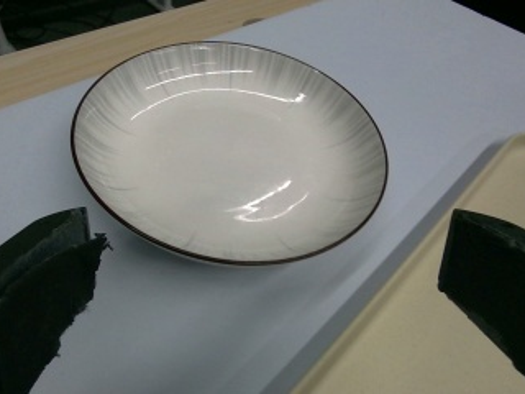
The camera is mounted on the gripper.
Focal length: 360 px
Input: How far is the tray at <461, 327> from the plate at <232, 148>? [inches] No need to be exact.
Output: 7
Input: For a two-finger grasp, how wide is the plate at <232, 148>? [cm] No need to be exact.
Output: 18
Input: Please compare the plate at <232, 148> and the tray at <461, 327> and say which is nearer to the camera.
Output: tray
